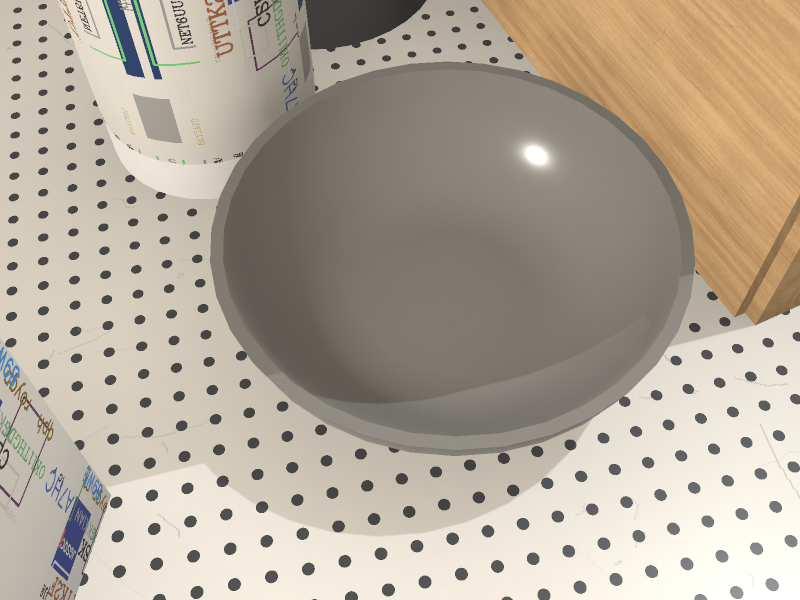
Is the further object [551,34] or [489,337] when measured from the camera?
[551,34]

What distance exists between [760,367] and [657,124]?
0.068 meters

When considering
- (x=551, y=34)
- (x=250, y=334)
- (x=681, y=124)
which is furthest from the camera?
(x=551, y=34)

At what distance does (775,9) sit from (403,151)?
0.105 metres

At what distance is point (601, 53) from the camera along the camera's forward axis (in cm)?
26.0

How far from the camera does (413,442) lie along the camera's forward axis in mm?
192

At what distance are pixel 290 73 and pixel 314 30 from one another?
5.3 cm

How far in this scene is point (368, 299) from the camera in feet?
0.811

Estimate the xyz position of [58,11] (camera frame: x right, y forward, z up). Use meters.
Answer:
(-0.115, 0.317, 0.097)

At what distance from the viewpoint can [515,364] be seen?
236 millimetres

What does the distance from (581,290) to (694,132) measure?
4.8cm

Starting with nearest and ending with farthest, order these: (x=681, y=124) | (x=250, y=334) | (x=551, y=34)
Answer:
(x=250, y=334)
(x=681, y=124)
(x=551, y=34)

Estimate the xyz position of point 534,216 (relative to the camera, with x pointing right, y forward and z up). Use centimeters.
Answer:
(3.7, 25.8, 2.3)

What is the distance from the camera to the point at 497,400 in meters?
0.229

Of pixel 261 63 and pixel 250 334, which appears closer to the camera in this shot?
pixel 250 334

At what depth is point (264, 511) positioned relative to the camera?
220 millimetres

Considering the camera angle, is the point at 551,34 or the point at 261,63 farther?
the point at 551,34

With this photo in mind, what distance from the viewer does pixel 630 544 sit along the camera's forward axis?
214 mm

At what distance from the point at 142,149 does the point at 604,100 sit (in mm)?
130

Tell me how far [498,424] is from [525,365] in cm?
2.4

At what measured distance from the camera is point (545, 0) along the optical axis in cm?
27.7

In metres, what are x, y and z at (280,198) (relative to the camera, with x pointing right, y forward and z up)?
(-0.031, 0.246, 0.026)

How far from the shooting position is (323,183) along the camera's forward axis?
10.03 inches
